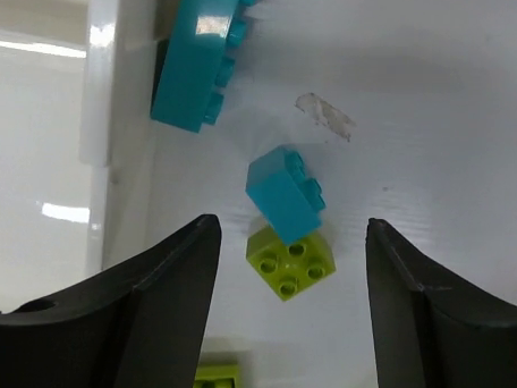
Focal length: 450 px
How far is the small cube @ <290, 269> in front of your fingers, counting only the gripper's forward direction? ~1.8 cm
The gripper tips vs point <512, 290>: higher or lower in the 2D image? higher
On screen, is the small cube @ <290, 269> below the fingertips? yes
